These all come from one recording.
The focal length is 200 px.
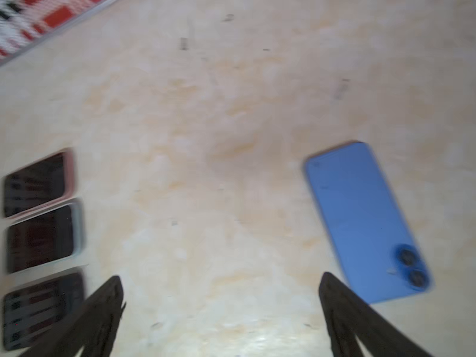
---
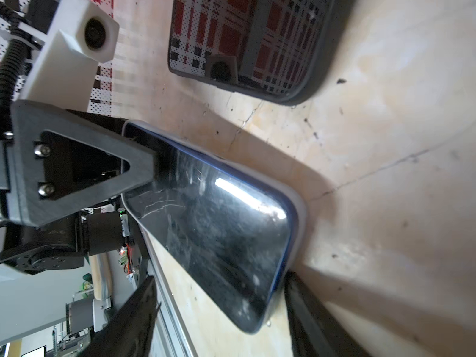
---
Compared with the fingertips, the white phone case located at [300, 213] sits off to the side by 35 mm to the right.
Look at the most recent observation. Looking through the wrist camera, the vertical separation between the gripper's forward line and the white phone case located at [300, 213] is 36 mm up.
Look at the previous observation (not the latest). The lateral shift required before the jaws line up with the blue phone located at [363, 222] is 151 mm to the right.
